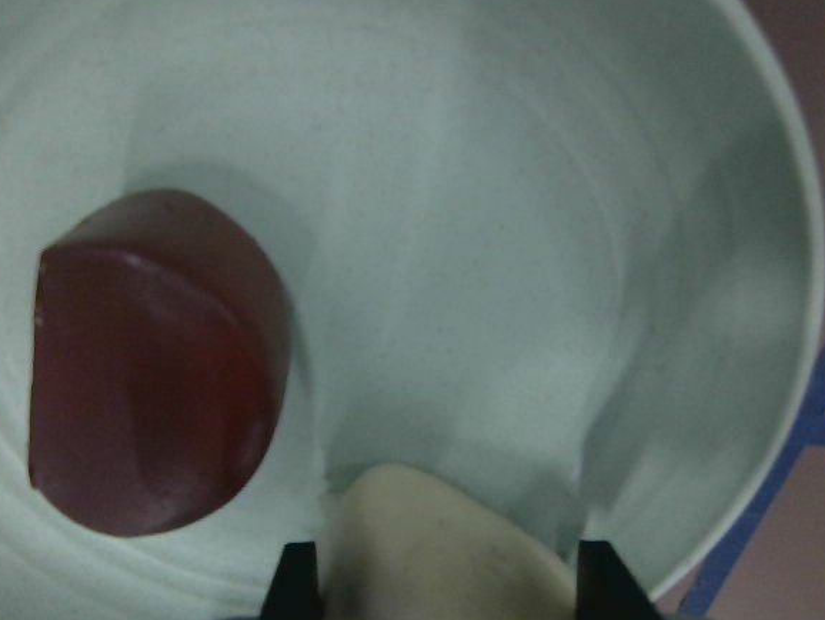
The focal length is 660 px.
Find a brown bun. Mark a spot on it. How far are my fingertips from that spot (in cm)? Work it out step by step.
Where the fingertips would meet: pixel (444, 575), depth ~ 16.0 cm
Brown bun: pixel (149, 380), depth ~ 10.8 cm
Forward = object depth - fingertip depth = 10.8 - 16.0 = -5.2 cm
Right of the fingertips ~ -5.2 cm
Down from the fingertips ~ -5.1 cm
Distance = sqrt(forward**2 + right**2 + down**2) = sqrt((-5.2)**2 + (-5.2)**2 + (-5.1)**2) = 8.9 cm
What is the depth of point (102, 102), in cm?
12.2
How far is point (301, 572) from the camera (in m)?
0.14
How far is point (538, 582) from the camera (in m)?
0.14
